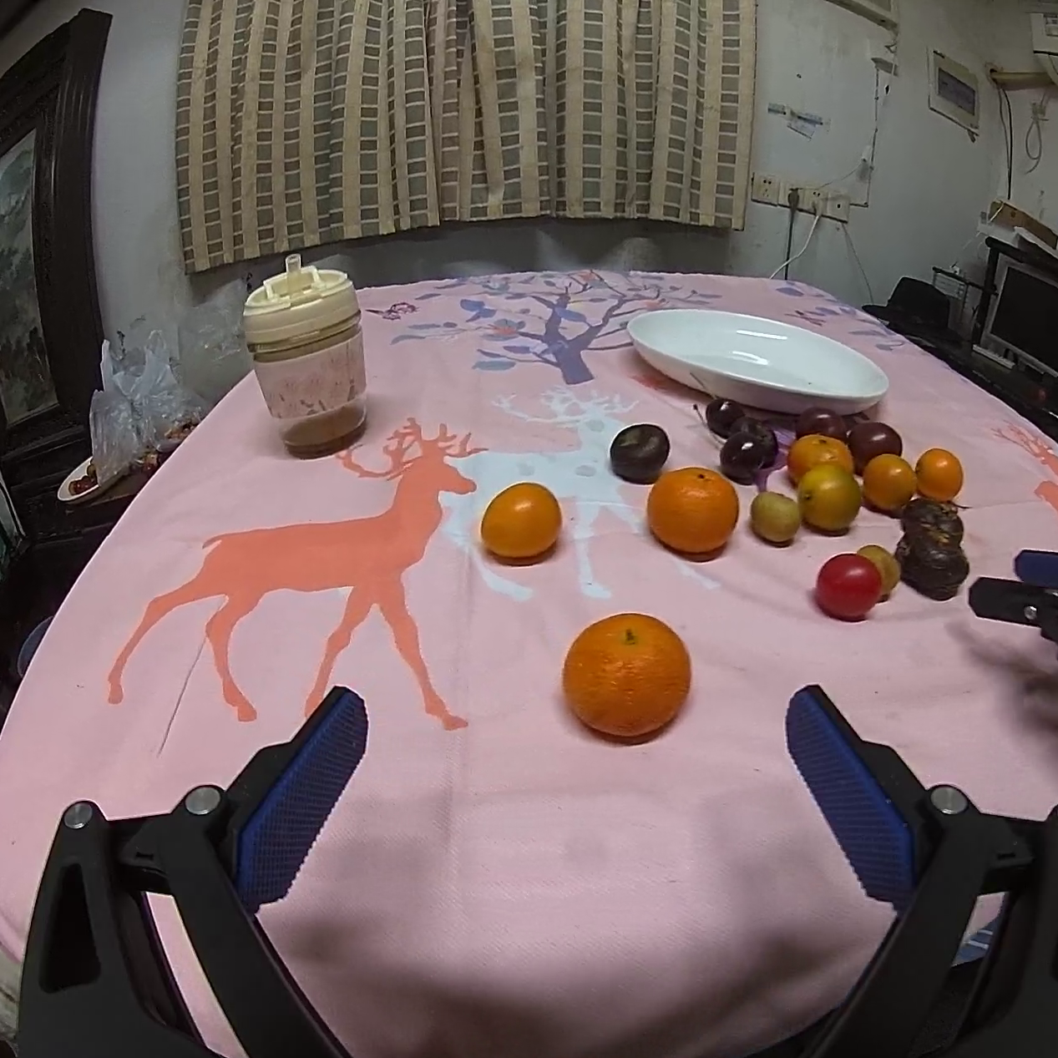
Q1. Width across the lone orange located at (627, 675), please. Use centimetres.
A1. 4.3 centimetres

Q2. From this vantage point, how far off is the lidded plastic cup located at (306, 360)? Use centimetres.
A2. 27.6 centimetres

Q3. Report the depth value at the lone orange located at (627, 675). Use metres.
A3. 0.158 metres

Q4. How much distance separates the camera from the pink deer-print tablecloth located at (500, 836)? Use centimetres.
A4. 13.8 centimetres

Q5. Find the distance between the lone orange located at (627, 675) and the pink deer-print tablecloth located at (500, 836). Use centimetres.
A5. 6.5 centimetres

